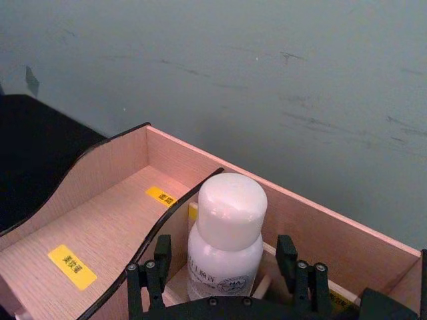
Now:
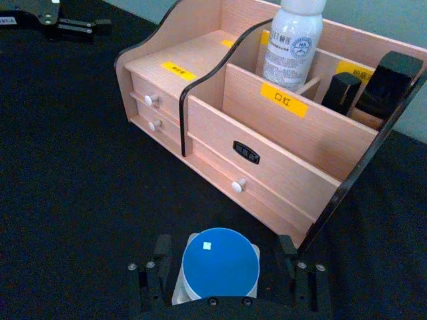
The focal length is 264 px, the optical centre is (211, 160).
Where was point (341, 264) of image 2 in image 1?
out of view
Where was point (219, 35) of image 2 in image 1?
[146, 176]
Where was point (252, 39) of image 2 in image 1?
[174, 220]
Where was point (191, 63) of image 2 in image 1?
[97, 242]
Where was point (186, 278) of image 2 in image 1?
out of view
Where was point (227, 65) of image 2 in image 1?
hidden
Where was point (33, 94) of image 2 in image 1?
out of view
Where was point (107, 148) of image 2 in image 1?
out of view
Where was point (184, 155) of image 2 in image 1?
out of view
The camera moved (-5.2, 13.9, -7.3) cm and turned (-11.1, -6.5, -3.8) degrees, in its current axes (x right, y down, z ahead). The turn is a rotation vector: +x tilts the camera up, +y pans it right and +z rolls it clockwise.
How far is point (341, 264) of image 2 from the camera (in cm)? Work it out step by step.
Match in image 1: out of view, so can't triangulate
Estimated depth ≈ 23.7 cm
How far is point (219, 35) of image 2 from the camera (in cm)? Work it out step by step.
Match in image 1: (146, 176)
Lens distortion: small
Without the rotation = (146, 176) rotated by (11.1, 6.5, 3.8) degrees = (177, 121)
Shift in y = 121 - 35 = 86 px
Pixels from centre = 121 - 160 = -39 px
Depth = (focal length · move down - pixels from centre · move ahead) / shift = (264 · 13.9 - (-39) · (-7.3)) / 86 = (3669.6 - 284.7) / 86 = 3384.9 / 86 = 39.4 cm
